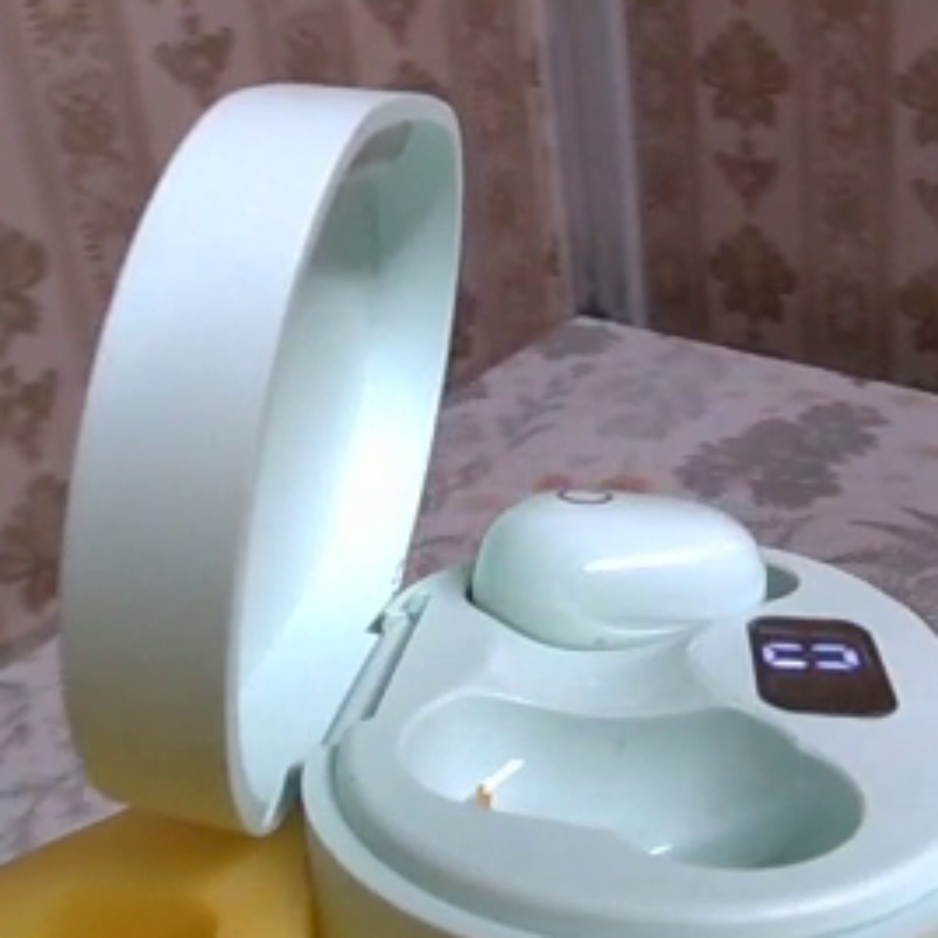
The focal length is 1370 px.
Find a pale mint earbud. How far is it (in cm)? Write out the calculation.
Pixel: (610, 565)
Edge pixels: (474, 570), (764, 570)
Size in pixels = 764 - 474 = 290 px
Real size ≈ 2.0 cm
Depth = focal length * real size / size in pixels = 1370 * 2.0 / 290 = 9.4 cm
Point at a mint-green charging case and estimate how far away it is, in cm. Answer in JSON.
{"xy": [670, 820], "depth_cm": 7.5}
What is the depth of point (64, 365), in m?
0.661
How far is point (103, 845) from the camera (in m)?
0.071
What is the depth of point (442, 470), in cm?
75.1
